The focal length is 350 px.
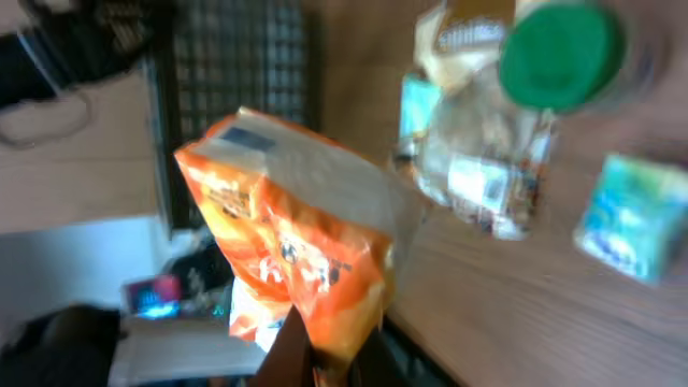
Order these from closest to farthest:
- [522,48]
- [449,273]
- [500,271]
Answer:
[522,48], [500,271], [449,273]

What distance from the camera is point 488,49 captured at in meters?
0.29

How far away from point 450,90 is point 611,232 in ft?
0.55

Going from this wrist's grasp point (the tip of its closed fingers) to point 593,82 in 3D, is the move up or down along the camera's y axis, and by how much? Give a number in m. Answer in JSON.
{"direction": "up", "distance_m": 0.095}

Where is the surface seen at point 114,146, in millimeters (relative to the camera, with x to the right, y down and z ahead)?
(-503, -101, 770)

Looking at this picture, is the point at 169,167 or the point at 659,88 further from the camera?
the point at 169,167

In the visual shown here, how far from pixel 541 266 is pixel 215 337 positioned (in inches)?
14.16

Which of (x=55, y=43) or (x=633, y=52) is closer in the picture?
(x=633, y=52)

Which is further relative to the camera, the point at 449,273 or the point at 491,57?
the point at 449,273

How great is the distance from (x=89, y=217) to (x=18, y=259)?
3.43 metres

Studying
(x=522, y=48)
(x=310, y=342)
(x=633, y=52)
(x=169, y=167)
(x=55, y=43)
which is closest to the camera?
(x=310, y=342)

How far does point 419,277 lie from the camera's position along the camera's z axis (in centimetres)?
45.7

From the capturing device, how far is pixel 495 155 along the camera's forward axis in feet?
0.98

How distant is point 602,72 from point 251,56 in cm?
46.4

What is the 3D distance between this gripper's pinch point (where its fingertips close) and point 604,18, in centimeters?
20.7

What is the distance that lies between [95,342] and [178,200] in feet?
0.80

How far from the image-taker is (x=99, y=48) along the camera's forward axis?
0.28 m

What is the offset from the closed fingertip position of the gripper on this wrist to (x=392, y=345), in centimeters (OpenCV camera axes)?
(7.5, 18.6, 40.5)

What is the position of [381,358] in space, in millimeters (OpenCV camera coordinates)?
(7, 31, 64)

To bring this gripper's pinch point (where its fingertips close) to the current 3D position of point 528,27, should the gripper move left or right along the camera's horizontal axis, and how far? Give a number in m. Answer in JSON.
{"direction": "right", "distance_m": 0.116}

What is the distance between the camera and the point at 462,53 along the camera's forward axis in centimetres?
30.3

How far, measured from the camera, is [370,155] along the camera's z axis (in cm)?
52.2

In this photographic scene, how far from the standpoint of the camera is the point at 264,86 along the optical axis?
0.56 meters

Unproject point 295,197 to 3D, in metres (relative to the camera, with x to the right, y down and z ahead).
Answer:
(-0.010, 0.001, 0.073)

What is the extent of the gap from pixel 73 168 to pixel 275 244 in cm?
87.0

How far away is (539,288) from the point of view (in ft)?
1.04

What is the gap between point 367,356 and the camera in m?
0.07
